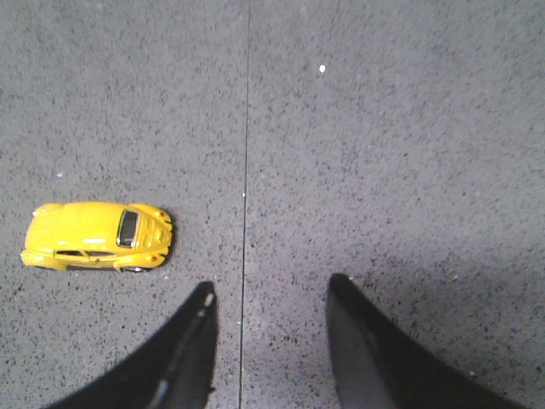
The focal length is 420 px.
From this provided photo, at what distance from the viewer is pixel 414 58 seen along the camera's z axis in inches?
13.61

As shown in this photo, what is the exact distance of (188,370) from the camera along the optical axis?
0.080 meters

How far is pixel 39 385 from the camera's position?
28.0cm

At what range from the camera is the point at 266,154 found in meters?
0.328

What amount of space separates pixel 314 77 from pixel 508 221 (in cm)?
18.2

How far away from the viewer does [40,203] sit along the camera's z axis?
1.114 ft

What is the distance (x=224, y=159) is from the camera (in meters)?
0.331

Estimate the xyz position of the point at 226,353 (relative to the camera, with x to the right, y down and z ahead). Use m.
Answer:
(-0.028, 0.102, 0.272)

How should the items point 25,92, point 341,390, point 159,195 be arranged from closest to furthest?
point 341,390 < point 159,195 < point 25,92

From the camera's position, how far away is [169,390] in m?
0.066

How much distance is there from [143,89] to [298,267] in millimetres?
211

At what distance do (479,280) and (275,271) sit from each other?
5.15 inches

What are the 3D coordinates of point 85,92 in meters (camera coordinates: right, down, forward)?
(-0.165, -0.092, 0.379)

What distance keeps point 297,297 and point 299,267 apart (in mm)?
20

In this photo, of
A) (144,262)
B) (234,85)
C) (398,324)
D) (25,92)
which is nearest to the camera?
(398,324)

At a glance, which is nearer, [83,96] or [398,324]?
[398,324]

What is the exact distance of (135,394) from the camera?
0.212ft

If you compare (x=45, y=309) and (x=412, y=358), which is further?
(x=45, y=309)

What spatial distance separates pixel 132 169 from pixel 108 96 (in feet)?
0.264

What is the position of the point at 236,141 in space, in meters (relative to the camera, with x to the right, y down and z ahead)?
(-0.027, -0.043, 0.337)

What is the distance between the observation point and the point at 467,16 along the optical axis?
35.7cm

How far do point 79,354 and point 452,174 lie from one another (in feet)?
0.939

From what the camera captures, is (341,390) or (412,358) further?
(341,390)
